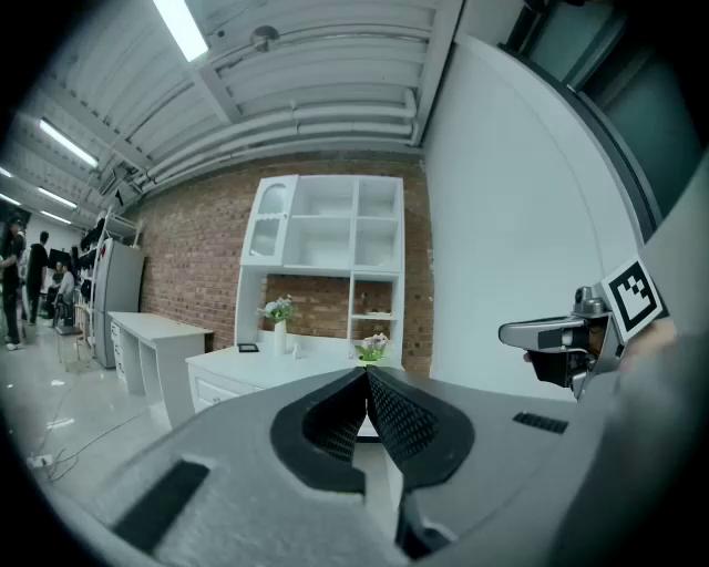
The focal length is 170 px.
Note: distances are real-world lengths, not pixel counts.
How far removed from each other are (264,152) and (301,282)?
145.7cm

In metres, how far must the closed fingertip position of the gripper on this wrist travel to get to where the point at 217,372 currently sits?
0.730

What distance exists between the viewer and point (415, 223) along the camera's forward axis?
121.8 cm

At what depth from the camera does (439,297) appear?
107.6 cm

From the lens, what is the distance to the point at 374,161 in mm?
1302

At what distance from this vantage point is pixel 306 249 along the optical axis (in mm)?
1145

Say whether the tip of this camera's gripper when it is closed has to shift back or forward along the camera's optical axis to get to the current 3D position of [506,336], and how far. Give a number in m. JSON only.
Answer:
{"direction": "forward", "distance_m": 0.042}

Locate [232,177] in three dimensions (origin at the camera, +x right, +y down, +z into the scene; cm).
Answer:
(-133.3, -114.9, 134.8)

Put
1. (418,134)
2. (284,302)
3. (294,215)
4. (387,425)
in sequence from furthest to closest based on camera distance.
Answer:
1. (418,134)
2. (294,215)
3. (284,302)
4. (387,425)

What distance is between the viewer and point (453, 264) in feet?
2.960

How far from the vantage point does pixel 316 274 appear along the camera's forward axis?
3.473 feet

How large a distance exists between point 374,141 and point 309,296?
1439mm

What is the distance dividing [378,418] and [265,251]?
1031mm

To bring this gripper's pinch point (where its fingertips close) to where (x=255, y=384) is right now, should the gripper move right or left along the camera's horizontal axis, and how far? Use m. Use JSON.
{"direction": "left", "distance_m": 0.368}

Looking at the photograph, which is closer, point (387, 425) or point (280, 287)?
point (387, 425)

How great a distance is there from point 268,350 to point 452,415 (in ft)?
3.459

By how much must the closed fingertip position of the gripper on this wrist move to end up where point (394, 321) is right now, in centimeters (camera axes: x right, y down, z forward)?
(21.1, 15.9, 84.3)

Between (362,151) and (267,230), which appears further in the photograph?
(362,151)

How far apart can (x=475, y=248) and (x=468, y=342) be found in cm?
46.0

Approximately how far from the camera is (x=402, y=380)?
9.2cm

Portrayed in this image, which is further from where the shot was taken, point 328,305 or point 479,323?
point 328,305

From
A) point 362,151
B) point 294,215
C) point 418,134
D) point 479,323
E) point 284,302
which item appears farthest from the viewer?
point 362,151

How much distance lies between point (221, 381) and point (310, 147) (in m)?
1.896

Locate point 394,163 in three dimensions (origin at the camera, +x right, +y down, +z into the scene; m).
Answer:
(0.337, -1.106, 1.295)

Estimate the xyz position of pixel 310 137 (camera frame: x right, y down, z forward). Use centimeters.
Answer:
(-41.9, -132.8, 118.3)

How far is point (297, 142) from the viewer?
46.95 inches

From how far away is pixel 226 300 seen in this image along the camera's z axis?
1.194 m
